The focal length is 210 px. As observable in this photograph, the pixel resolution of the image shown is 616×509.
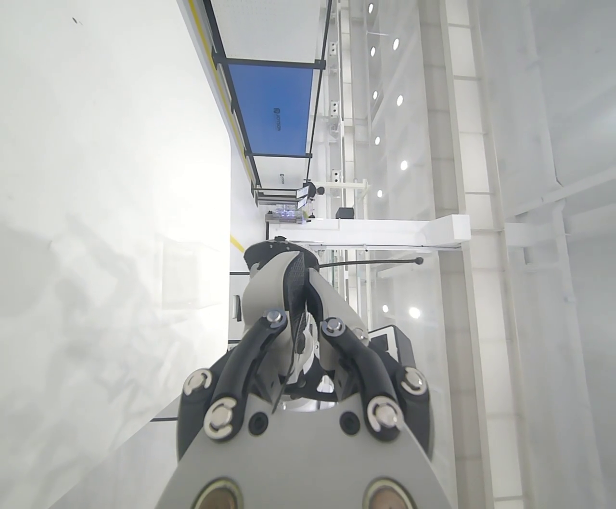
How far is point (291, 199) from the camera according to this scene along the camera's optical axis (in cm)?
310.1

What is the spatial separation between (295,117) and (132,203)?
2.097m

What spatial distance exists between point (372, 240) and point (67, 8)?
3469 mm

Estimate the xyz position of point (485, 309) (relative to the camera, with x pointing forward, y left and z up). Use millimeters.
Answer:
(2914, -2477, -655)

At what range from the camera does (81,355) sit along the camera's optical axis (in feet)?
0.579

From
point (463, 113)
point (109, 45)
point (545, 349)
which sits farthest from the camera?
point (463, 113)

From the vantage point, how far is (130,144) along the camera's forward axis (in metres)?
0.221

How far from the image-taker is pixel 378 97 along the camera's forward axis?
4.576 m

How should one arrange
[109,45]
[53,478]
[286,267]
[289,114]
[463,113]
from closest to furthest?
1. [286,267]
2. [53,478]
3. [109,45]
4. [289,114]
5. [463,113]

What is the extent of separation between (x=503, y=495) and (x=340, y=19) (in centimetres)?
810.7

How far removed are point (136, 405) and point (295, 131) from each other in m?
2.321

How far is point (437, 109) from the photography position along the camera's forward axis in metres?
3.701

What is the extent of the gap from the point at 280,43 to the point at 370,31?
485.7 centimetres

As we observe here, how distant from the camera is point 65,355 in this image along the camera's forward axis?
0.164 metres

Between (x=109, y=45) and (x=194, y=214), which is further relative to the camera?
(x=194, y=214)

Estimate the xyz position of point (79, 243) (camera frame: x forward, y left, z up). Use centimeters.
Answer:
(17.3, 18.1, 1.4)

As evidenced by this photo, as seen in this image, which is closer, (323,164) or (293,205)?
(293,205)

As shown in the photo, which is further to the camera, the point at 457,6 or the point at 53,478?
the point at 457,6

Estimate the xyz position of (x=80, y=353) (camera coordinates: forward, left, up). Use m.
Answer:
(0.176, 0.183, -0.076)

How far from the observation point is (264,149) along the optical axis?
2292mm

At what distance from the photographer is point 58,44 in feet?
0.492

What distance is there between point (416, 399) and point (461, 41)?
18.314 ft

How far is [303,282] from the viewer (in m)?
0.117
